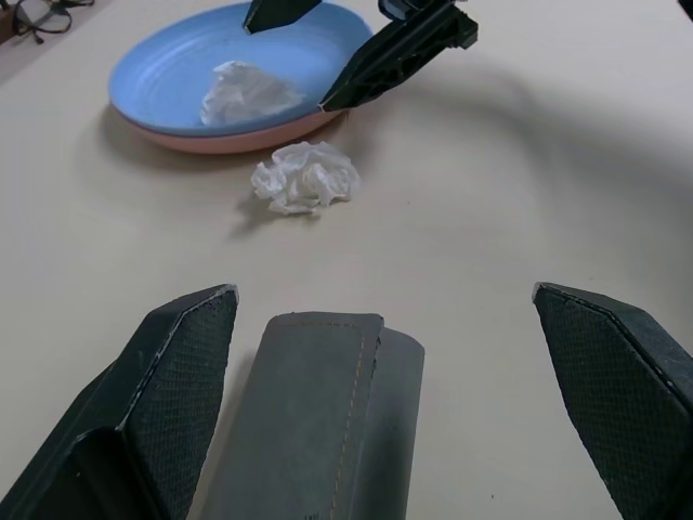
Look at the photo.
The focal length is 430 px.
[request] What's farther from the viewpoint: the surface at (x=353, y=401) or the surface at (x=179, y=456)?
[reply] The surface at (x=353, y=401).
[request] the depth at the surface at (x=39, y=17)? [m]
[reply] 0.490 meters.
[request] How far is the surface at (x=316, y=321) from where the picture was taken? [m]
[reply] 0.164 meters.
